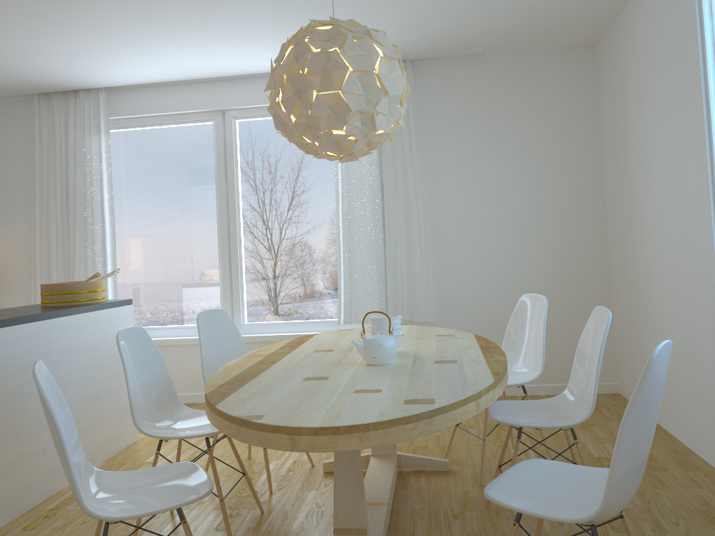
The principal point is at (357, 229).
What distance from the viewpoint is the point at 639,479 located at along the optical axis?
5.39ft

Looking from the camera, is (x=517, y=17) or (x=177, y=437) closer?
(x=177, y=437)

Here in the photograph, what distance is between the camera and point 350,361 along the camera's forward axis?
2564mm

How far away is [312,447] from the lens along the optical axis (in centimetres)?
162

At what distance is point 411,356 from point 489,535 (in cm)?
78

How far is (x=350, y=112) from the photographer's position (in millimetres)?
2505

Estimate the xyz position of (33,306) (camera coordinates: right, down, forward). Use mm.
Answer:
(-2061, 490, 3926)

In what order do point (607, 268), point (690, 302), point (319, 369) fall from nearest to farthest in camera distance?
point (319, 369) → point (690, 302) → point (607, 268)

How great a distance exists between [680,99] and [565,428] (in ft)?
6.27

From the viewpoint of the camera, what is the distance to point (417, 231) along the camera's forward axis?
4925 millimetres

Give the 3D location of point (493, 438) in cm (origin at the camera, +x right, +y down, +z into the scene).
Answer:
(83, 128, 378)

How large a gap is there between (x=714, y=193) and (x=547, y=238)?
200 cm

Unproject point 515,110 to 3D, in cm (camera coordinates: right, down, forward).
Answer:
(126, -94, 492)

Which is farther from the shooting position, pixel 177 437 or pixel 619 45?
pixel 619 45

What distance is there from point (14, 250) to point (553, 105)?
474 centimetres

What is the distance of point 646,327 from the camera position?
4.02 meters

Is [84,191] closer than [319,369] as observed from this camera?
No

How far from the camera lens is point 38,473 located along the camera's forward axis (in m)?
3.13

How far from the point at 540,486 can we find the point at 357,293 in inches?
123

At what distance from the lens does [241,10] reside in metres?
3.80

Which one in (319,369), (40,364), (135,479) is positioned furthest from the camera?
(319,369)

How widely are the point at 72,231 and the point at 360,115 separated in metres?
3.69

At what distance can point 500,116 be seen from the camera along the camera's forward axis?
494 cm
